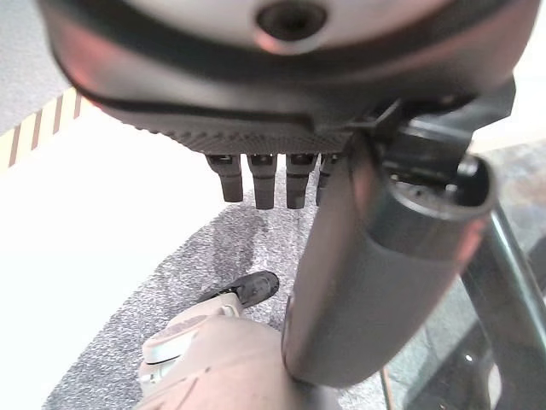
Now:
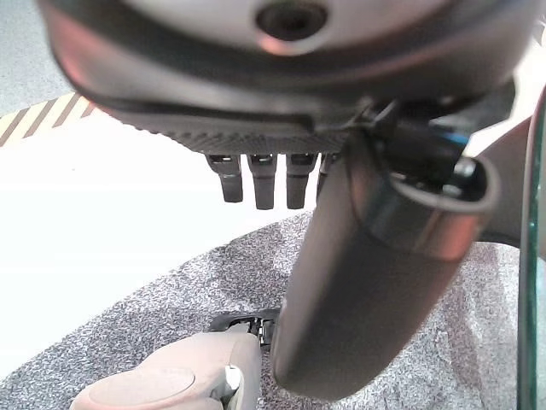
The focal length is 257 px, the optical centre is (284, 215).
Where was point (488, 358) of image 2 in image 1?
hidden
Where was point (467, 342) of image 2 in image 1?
hidden
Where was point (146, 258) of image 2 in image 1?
[122, 274]
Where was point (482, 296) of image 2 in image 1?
hidden
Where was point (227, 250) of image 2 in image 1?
[188, 245]
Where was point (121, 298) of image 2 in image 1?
[114, 311]
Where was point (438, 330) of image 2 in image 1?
hidden
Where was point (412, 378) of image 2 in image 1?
hidden
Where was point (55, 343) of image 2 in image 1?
[73, 364]
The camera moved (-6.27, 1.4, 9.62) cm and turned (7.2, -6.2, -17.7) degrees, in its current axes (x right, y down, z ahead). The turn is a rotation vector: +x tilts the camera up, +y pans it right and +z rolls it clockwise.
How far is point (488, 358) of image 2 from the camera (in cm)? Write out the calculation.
In image 1: hidden, so can't triangulate
Depth ~ 49.0 cm
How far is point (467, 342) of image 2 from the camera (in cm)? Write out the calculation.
In image 1: hidden, so can't triangulate
Depth ~ 49.4 cm
